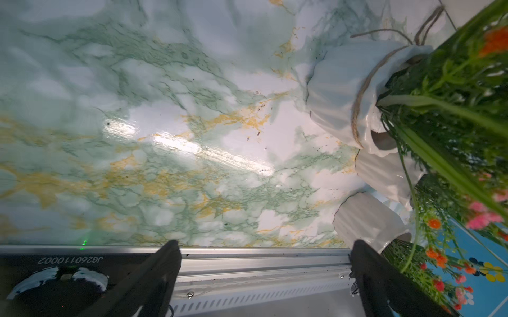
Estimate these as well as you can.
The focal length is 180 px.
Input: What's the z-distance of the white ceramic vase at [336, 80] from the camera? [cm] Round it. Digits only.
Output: 16
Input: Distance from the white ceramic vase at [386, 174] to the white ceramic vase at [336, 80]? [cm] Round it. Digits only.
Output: 16
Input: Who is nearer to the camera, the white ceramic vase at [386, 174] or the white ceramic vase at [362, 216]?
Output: white ceramic vase at [386, 174]
